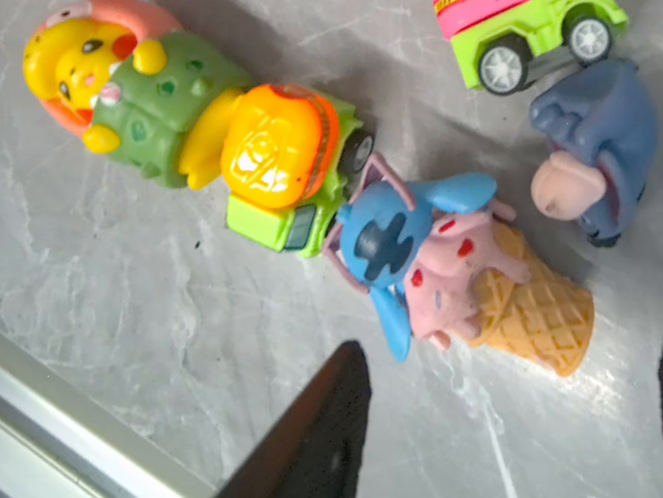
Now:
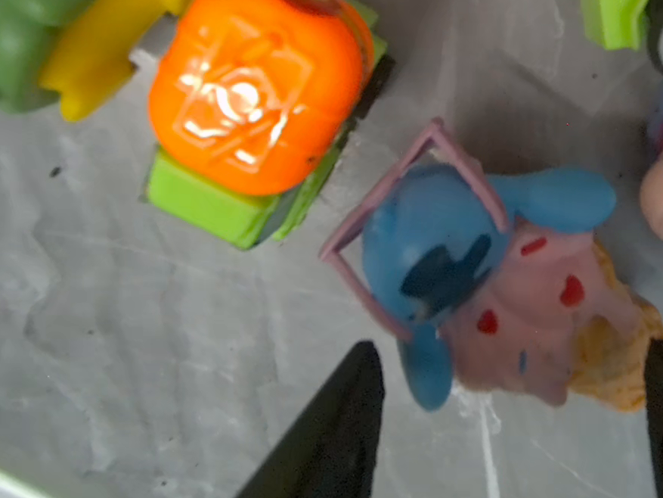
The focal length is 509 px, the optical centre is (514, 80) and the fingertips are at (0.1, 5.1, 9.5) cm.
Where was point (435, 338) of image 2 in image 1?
[389, 293]
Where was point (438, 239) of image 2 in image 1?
[371, 217]
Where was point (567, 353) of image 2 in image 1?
[467, 292]
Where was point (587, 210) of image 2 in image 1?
[476, 196]
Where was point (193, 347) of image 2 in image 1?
[278, 366]
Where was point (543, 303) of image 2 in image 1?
[448, 258]
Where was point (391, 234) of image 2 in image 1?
[347, 220]
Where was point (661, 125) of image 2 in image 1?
[546, 139]
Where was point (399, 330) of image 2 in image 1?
[364, 290]
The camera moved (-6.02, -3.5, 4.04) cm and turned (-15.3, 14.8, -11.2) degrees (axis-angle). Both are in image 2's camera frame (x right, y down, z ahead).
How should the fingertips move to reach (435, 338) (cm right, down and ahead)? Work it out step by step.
Match in image 1: (389, 293)
Lens distortion: small
Without the rotation = (389, 293) rotated by (15.3, -14.8, 11.2) degrees = (222, 119)
Parallax in y = 119 - 338 = -219 px
Pixels from centre = 119 - 80 = 39 px
Depth = (focal length * move down - pixels from centre * move ahead) / parallax = (509 * (-3.5) - 39 * 4.04) / (-219) = (-1781.5 - 157.56) / (-219) = -1939.06 / (-219) = 8.9 cm
Right of the camera ~ -1.4 cm
Down from the camera ~ 4.2 cm
From the fingertips = (right, down, depth) - fingertips = (-1.4, 4.2, 8.9) - (0.1, 5.1, 9.5) = (-1.5, -0.9, -0.6) cm
Between the fingers? maybe
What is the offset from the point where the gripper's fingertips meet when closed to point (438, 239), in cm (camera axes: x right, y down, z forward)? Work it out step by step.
Match in image 1: (371, 217)
Lens distortion: small
Without the rotation = (371, 217) rotated by (15.3, -14.8, 11.2) degrees = (208, 39)
Parallax in x = 208 - 438 = -230 px
Pixels from centre = 208 - 514 = -306 px
Depth = (focal length * move right - pixels from centre * move ahead) / parallax = (509 * (-6.02) - (-306) * 4.04) / (-230) = (-3064.18 - (-1236.24)) / (-230) = -1827.94 / (-230) = 7.9 cm
Right of the camera ~ -1.2 cm
Down from the camera ~ 2.3 cm
From the fingertips = (right, down, depth) - fingertips = (-1.2, 2.3, 7.9) - (0.1, 5.1, 9.5) = (-1.3, -2.8, -1.6) cm
Between the fingers? no
